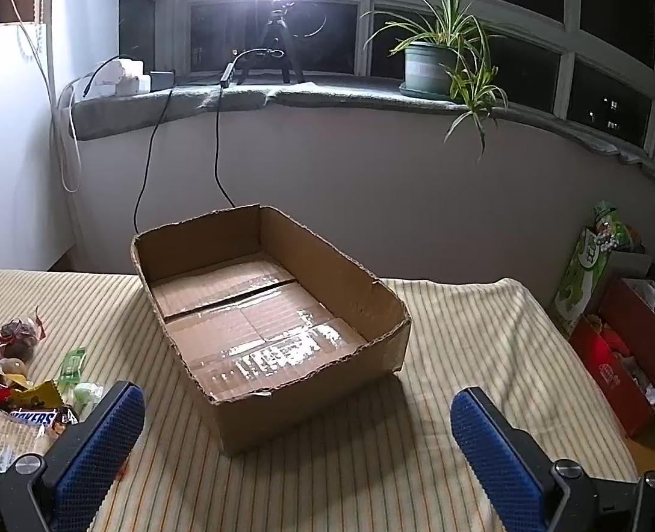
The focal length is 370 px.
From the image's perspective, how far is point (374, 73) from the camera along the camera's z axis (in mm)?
1232

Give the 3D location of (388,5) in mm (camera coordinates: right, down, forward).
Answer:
(238, -934, 1082)

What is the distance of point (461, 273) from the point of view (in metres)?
0.783

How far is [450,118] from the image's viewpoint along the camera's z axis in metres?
0.617

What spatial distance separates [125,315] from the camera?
34.0 cm

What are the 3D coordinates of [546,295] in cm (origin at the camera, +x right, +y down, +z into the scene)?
(55.8, 6.7, 81.9)

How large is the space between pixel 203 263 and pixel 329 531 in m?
0.325

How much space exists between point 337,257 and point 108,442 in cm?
29.1

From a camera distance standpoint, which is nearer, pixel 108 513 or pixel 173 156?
pixel 108 513

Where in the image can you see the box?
(275, 324)

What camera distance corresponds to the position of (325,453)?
9.27 inches

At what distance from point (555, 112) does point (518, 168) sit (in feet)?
3.230

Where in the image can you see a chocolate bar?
[37, 418]

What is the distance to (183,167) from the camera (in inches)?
25.16

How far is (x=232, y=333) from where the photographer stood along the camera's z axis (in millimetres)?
329

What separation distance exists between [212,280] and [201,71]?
120.4cm

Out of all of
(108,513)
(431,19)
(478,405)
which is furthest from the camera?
(431,19)

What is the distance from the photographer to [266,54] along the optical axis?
2.166 ft

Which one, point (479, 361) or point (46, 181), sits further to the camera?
point (46, 181)
